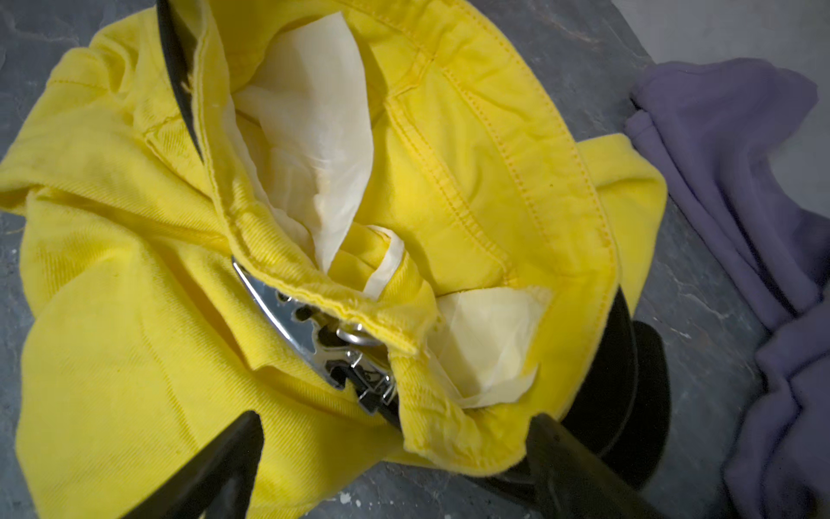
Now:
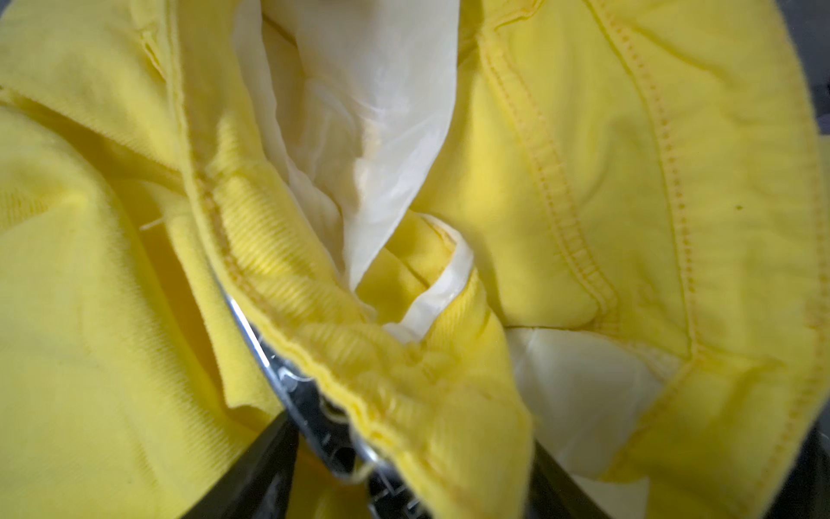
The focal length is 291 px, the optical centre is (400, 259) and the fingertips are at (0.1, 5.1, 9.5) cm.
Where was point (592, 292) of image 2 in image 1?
[494, 258]
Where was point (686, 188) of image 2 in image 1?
[523, 179]
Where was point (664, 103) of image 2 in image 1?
[497, 132]
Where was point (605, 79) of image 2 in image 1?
[466, 122]
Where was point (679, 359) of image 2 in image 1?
[551, 288]
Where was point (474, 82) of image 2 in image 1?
[387, 134]
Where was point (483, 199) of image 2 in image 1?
[407, 208]
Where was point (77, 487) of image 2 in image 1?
[138, 473]
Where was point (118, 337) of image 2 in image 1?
[171, 330]
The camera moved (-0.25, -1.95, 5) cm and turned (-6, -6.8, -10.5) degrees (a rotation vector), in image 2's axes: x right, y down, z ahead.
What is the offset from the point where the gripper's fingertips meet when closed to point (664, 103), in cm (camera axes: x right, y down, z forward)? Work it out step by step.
In image 1: (497, 132)
Lens distortion: small
Corrected for the turn = (497, 132) rotated by (6, 6.8, 10.5) degrees = (571, 111)
Shift in x = 571 - 664 = -93 px
Pixels from centre = 571 - 400 = 171 px
Depth = (focal length · move right - pixels from centre · move ahead) / shift = (291 · (-0.25) - 171 · 5) / (-93) = (-72.75 - 855) / (-93) = -927.75 / (-93) = 10.0 cm
Right of the camera ≈ 9.1 cm
Down from the camera ≈ -5.0 cm
Offset = (right, down, depth) - fingertips = (9.1, -5.0, 10.0) - (0.1, 5.1, 9.5) = (9.0, -10.1, 0.5) cm
Between the fingers? no
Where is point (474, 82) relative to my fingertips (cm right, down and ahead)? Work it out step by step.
In image 1: (387, 134)
Lens distortion: small, but non-square pixels can throw off triangulation
Estimated depth ≈ 10.5 cm
Right of the camera ≈ 2.7 cm
Down from the camera ≈ -6.0 cm
Offset = (right, down, depth) - fingertips = (2.7, -6.0, 10.5) - (0.1, 5.1, 9.5) = (2.6, -11.1, 1.0) cm
Between the fingers? no
